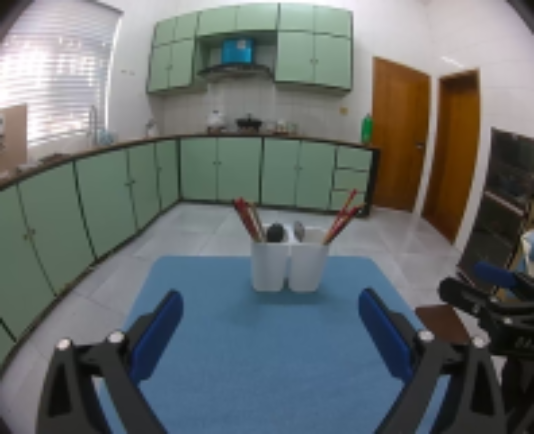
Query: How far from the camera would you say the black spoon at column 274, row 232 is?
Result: 0.43 m
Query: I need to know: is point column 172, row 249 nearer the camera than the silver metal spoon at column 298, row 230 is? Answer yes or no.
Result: no
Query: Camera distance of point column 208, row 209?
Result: 2.28 m
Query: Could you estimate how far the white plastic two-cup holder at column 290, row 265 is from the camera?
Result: 0.41 m
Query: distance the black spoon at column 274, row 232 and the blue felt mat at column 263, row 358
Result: 0.24 m
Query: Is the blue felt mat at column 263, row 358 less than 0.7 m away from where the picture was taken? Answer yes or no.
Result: yes
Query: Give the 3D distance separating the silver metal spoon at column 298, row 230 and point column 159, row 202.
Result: 1.92 m
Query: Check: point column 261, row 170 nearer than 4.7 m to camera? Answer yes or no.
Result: yes
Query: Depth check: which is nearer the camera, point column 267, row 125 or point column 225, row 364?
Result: point column 225, row 364
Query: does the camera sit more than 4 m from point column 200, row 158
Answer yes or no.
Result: no
